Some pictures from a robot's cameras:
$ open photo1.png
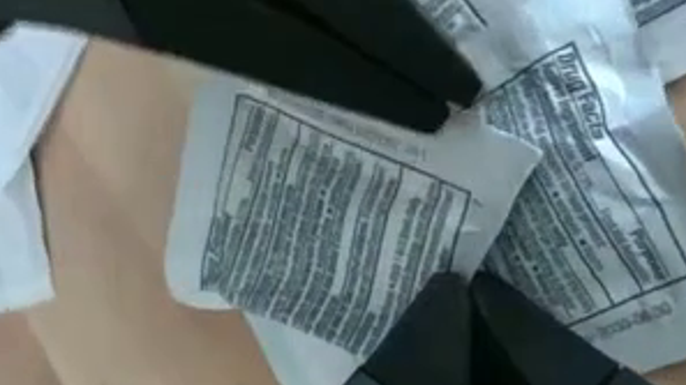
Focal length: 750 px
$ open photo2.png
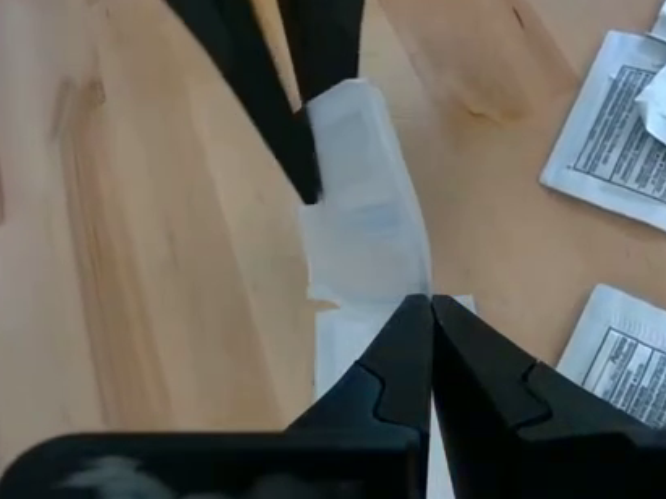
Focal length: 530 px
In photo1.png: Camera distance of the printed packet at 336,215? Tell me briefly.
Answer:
The camera is separated from the printed packet at 336,215 by 12.6 centimeters.
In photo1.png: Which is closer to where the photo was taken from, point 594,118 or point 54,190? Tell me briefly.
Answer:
Weighing point 594,118 against point 54,190 for camera distance, the nearer is point 594,118.
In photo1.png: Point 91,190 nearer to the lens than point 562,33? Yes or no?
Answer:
no
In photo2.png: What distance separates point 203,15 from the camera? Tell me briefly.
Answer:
Point 203,15 is at a depth of 10.3 centimeters.
